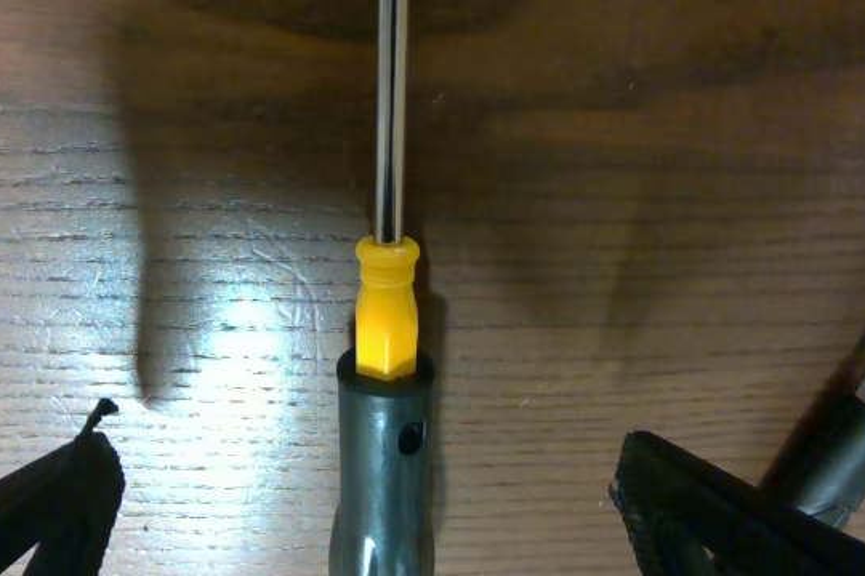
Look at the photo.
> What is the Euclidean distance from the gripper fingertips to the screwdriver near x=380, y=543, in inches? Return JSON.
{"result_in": 0.7}
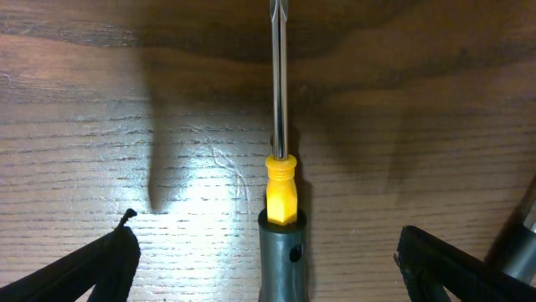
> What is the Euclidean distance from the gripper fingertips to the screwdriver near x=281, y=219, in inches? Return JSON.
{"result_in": 0.5}
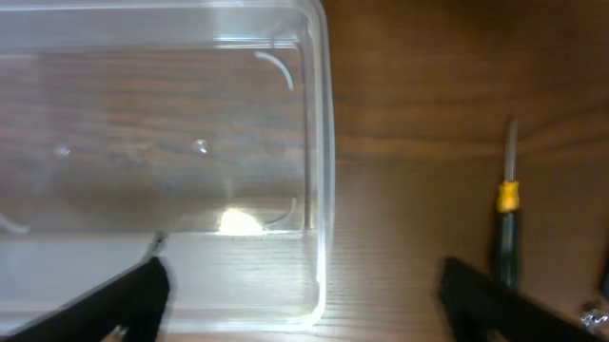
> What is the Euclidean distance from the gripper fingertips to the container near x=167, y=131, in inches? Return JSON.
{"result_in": 8.1}
